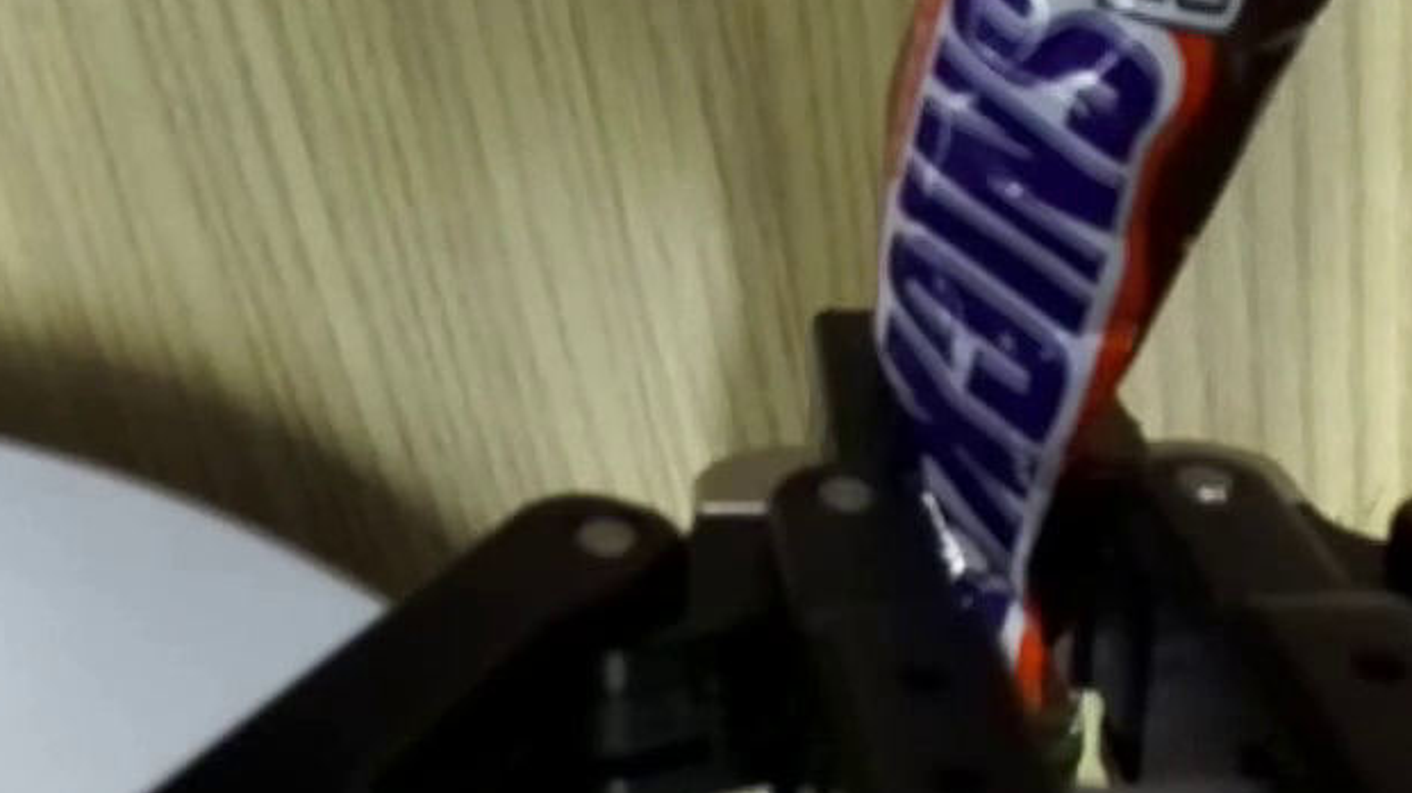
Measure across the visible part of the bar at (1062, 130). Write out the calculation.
Physical size ≈ 2.4 cm
Edges: (909, 79), (1224, 184)
Apparent size = √((1224 − 909)² + (184 − 79)²) = 332 px
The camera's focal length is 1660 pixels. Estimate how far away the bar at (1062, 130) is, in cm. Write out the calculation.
Distance from the camera = focal length × physical size ÷ apparent size = 1660 × 2.4 ÷ 332 = 12.0 cm
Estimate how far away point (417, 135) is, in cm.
19.5
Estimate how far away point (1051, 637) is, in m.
0.14
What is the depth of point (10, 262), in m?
0.20
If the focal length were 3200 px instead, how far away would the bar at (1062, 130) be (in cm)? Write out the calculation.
Distance from the camera = focal length × physical size ÷ apparent size = 3200 × 2.4 ÷ 332 = 23.1 cm
